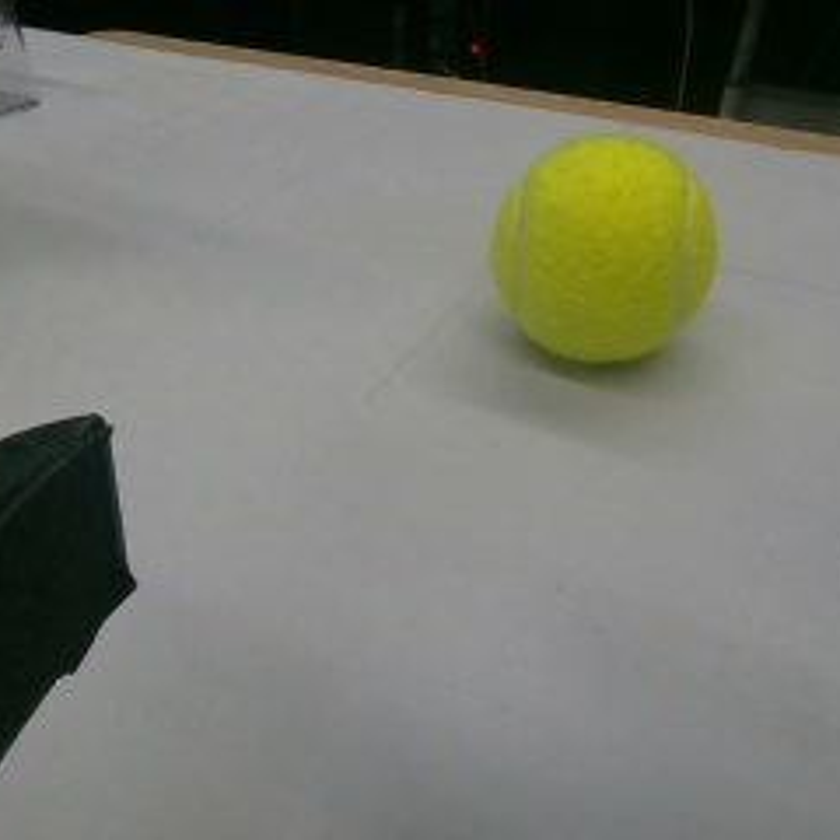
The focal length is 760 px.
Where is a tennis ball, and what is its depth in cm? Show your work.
Position in the image: (603, 236)
Endpoints: (525, 328), (684, 169)
Span in the image = √((684 - 525)² + (328 - 169)²) = 225 px
Physical span ≈ 6.0 cm
Depth = focal length · physical span / span in the image = 760 · 6.0 / 225 = 20.3 cm
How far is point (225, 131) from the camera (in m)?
0.408
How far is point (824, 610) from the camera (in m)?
0.167
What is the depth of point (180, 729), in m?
0.145
